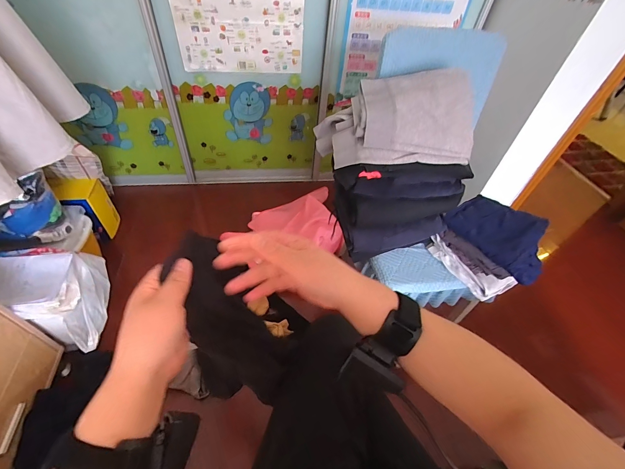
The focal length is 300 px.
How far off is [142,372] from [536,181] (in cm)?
171.6

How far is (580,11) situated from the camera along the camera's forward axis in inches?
33.05

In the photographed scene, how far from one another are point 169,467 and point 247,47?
1.414 meters

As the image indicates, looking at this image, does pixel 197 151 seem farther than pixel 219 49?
Yes

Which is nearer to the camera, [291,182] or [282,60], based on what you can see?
[282,60]

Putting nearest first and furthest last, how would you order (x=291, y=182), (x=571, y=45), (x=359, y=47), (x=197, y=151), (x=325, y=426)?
(x=325, y=426), (x=571, y=45), (x=359, y=47), (x=197, y=151), (x=291, y=182)

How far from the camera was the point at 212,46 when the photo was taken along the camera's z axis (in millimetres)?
1236

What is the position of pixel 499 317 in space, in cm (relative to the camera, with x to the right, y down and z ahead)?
(103.0, 45.5, 163.9)

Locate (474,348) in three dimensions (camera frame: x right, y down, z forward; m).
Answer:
(0.161, 0.112, 0.294)

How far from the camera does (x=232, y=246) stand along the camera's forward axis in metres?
0.323

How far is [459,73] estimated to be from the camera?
0.708 meters

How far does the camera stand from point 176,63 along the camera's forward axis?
1.256 meters

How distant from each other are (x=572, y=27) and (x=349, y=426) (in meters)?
1.224

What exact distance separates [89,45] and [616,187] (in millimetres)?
2438

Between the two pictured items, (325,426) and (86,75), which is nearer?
(325,426)

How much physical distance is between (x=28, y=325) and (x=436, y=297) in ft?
4.113

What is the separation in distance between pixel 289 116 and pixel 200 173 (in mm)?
617

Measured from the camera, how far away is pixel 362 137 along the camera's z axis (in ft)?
2.323

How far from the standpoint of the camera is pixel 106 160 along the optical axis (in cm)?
154.1

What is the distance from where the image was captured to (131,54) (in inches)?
46.78

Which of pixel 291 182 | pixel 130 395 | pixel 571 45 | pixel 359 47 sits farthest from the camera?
pixel 291 182

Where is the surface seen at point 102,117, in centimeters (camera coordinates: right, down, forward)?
(-96.6, -54.0, 137.3)

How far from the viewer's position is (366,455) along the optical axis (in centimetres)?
45.7
